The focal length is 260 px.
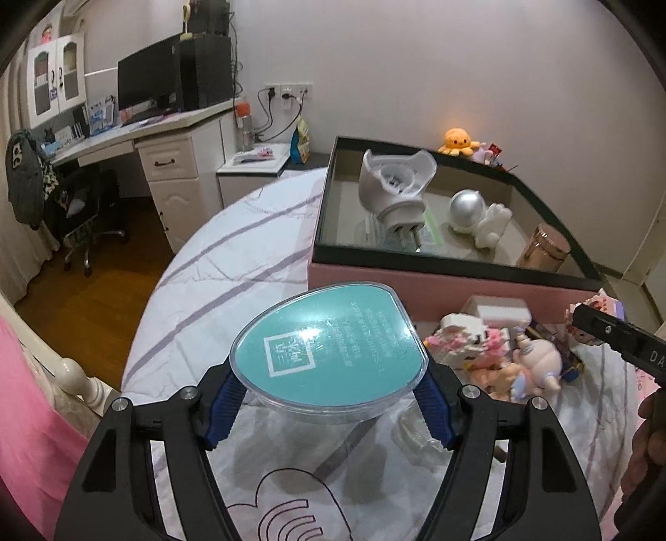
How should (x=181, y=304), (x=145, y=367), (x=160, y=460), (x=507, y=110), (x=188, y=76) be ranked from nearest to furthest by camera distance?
1. (x=160, y=460)
2. (x=145, y=367)
3. (x=181, y=304)
4. (x=188, y=76)
5. (x=507, y=110)

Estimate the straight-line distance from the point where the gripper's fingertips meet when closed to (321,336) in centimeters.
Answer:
4.2

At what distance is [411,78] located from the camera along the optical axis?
3.099 feet

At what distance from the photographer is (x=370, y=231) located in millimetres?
227

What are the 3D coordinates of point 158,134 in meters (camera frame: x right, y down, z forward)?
(-0.672, -0.556, 0.749)

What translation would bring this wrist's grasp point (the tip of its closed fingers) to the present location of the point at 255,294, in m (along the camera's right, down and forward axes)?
(-0.052, -0.020, 0.052)

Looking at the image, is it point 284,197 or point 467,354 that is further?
point 284,197

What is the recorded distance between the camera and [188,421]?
60mm

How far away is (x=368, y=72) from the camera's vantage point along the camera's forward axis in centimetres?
95.8

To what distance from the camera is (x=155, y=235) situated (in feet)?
4.496

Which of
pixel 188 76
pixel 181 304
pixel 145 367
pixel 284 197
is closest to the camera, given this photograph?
pixel 145 367

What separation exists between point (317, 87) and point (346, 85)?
0.468ft

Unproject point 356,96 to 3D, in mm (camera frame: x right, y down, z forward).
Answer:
(147, -888, 1060)

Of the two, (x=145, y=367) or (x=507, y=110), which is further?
(x=507, y=110)

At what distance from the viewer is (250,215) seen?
25.9 centimetres

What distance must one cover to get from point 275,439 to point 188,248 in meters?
0.189

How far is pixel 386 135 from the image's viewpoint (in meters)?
1.182

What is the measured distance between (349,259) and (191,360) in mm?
117

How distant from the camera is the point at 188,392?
0.071 metres

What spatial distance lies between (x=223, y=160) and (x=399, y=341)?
49.14 inches

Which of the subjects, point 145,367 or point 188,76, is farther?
point 188,76

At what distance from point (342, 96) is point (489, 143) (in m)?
0.847

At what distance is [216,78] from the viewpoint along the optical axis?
2.767 ft

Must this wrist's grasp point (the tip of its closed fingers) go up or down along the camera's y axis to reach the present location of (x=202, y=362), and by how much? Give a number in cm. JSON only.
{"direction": "down", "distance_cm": 2.1}

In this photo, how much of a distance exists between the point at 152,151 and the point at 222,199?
1.404ft

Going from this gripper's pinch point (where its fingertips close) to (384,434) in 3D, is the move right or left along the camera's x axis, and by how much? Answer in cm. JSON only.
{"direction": "right", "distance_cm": 3.1}

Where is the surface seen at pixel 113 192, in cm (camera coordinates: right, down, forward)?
(-135.4, -51.5, 113.8)
